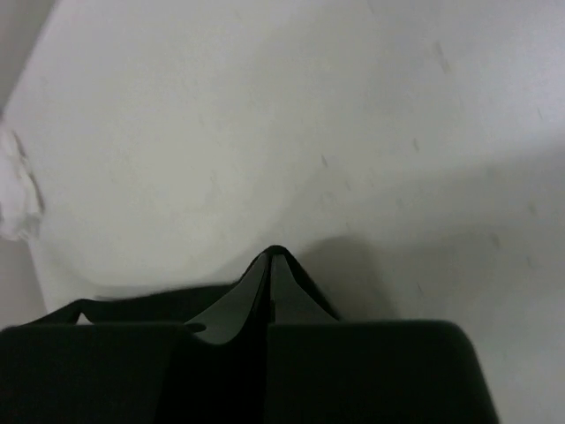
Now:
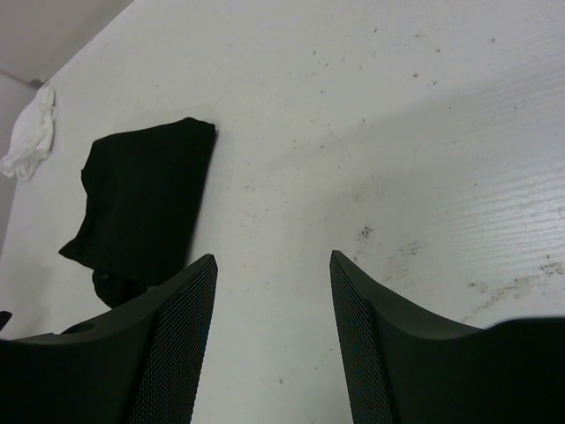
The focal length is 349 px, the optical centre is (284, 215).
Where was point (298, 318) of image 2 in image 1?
out of view
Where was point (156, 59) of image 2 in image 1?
[112, 119]
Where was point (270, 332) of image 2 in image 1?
out of view
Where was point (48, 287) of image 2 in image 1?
hidden
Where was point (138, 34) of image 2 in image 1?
[76, 75]
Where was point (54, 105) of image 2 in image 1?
[23, 155]
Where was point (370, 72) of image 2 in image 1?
[416, 217]
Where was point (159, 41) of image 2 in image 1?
[105, 92]
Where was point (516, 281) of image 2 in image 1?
out of view
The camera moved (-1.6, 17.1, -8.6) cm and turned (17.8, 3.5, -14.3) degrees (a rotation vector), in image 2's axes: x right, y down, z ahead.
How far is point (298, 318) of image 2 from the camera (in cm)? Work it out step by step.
In image 1: out of view, so can't triangulate
Estimated depth ≈ 24.0 cm
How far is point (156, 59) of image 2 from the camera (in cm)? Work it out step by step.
In image 1: (112, 119)
Lens distortion: small
Without the rotation = (112, 119) rotated by (-17.8, -3.5, 14.3) degrees = (110, 187)
Parallax in y = 187 - 59 = 128 px
Pixels from centre = 187 - 215 = -28 px
Depth = (focal length * move down - pixels from centre * move ahead) / parallax = (349 * 17.1 - (-28) * (-8.6)) / 128 = (5967.9 - 240.8) / 128 = 5727.1 / 128 = 44.7 cm
